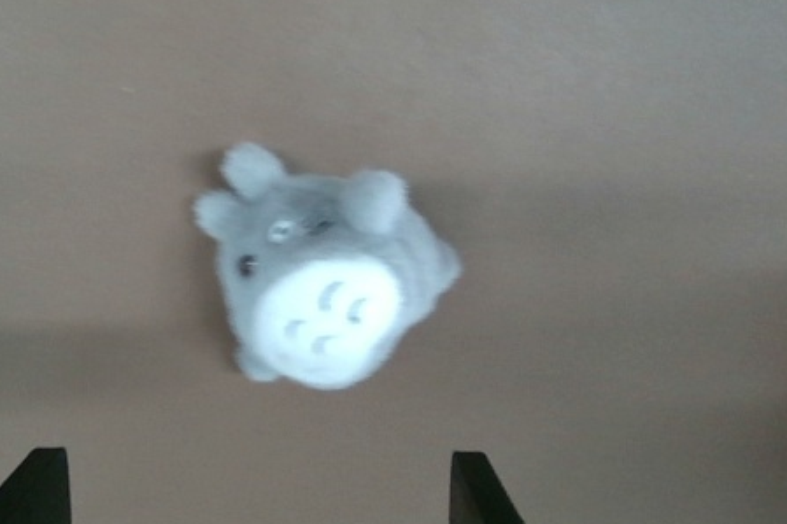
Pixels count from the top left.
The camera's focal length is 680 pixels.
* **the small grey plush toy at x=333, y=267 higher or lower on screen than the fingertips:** higher
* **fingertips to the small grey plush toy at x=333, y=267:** 9.6 cm
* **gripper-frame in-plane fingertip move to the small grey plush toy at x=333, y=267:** right 2.2 cm and up 4.4 cm
